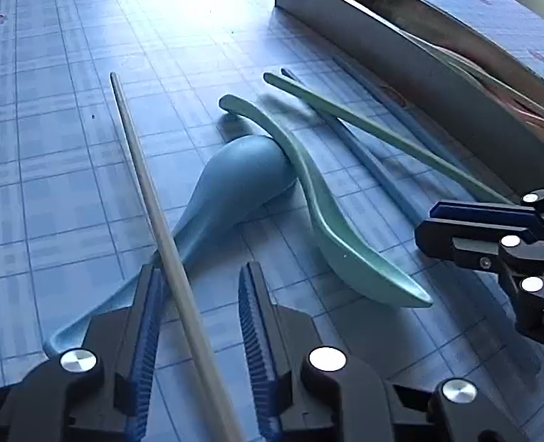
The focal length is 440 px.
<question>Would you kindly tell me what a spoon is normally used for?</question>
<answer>A spoon is normally used for scooping, stirring and eating food or soup.</answer>
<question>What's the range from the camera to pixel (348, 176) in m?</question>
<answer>The camera is 0.219 meters from pixel (348, 176).</answer>
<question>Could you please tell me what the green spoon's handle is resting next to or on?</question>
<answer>The blue spoon</answer>
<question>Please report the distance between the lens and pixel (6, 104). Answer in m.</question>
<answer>I'd estimate 0.207 meters.</answer>
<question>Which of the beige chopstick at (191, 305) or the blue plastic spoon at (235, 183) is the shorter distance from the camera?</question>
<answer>It looks like the beige chopstick is nearer.</answer>
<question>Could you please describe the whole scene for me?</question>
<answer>Several spoons and thin sticks that look like chopsticks, in blue, green and grey-beige, lie on a blue checked surface. Black gripper fingers with metal screws reach in from the bottom and right edges. Part of a tray or box is visible at the top right.</answer>
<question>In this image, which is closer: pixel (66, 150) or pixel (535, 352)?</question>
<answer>Pixel (535, 352) is closer.</answer>
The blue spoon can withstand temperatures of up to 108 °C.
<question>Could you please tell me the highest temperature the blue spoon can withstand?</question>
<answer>The blue spoon can withstand up to 108 °C.</answer>
